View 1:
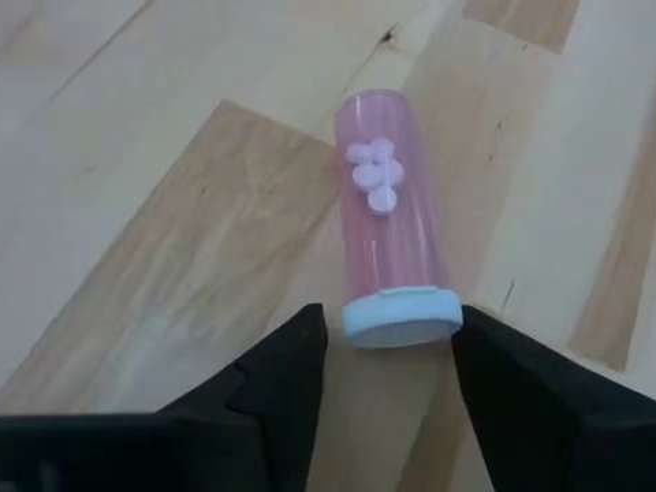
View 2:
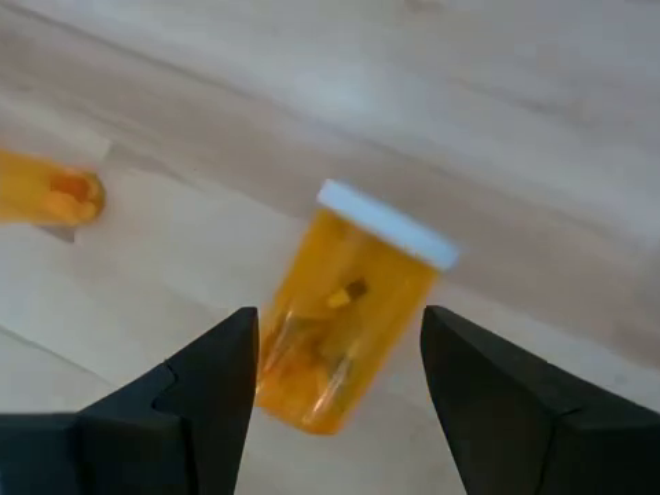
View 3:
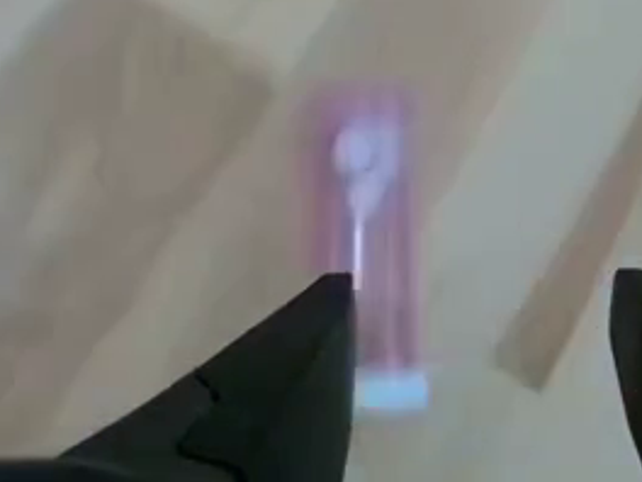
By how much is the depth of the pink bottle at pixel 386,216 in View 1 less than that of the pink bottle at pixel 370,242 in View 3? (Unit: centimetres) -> 7.0 centimeters
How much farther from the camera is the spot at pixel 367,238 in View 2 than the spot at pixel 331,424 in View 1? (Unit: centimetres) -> 3.7 centimeters
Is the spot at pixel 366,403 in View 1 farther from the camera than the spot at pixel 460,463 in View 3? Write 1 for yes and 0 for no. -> 0
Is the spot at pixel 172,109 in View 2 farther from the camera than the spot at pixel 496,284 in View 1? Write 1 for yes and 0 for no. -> 1
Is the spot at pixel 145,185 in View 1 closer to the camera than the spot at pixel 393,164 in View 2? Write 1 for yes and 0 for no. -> 1
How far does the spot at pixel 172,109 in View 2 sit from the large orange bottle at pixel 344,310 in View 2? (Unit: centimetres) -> 9.8 centimeters
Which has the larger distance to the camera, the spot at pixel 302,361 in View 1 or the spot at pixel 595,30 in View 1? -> the spot at pixel 595,30 in View 1
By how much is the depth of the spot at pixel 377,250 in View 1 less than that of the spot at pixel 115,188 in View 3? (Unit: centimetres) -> 6.2 centimeters
